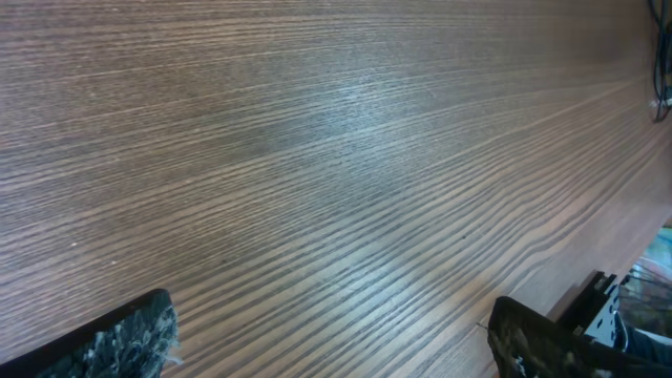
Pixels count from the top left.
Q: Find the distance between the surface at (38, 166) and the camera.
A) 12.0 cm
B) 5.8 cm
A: A) 12.0 cm
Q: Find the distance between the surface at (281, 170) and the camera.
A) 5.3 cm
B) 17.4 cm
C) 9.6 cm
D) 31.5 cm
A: B) 17.4 cm
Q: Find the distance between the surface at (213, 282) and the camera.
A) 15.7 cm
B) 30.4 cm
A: A) 15.7 cm
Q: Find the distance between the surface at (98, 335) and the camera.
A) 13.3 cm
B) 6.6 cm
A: B) 6.6 cm
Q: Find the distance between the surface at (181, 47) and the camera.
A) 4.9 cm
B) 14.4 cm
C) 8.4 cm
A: B) 14.4 cm
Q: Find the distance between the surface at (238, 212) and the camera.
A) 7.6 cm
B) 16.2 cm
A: B) 16.2 cm
